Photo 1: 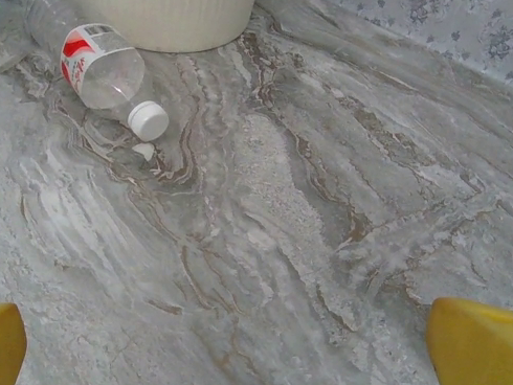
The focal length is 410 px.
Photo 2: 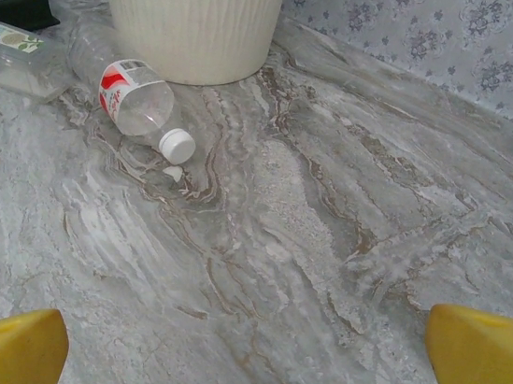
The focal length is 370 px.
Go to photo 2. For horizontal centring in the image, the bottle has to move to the right.
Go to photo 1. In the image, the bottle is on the left.
